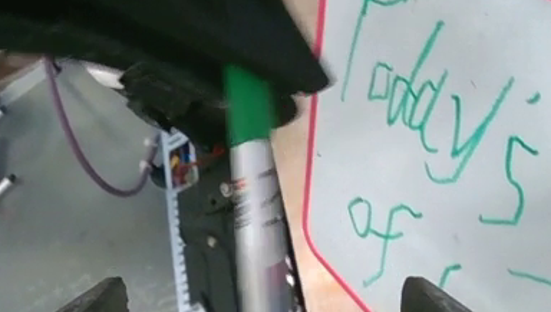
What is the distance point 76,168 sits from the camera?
0.786 metres

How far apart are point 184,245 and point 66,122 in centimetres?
29.8

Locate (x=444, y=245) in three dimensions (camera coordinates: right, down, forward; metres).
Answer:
(0.100, 0.053, 0.365)

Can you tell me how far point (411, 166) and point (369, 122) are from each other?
0.141 feet

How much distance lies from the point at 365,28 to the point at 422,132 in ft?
0.239

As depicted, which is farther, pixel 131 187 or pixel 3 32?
pixel 131 187

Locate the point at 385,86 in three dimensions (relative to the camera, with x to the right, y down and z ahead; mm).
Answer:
(66, -40, 374)

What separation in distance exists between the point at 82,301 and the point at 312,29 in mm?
578

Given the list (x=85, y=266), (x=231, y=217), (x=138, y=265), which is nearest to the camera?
(x=231, y=217)

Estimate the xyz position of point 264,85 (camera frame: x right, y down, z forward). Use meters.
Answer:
(-0.003, -0.021, 0.187)

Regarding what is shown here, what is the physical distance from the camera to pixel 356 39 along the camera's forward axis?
0.387m

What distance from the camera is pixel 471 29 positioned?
11.98 inches

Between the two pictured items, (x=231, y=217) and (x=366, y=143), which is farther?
(x=231, y=217)

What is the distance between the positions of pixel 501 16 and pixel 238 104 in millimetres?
161

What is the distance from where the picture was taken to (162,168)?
27.47 inches

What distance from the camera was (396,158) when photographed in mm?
384

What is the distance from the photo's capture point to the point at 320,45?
42.3cm

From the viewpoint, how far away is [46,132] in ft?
2.825

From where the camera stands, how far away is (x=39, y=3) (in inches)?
6.79

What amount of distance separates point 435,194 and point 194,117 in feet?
1.071

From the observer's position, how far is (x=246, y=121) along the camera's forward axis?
180mm

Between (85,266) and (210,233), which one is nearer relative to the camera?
(210,233)

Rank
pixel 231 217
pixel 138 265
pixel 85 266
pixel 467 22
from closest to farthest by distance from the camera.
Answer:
pixel 467 22, pixel 231 217, pixel 138 265, pixel 85 266
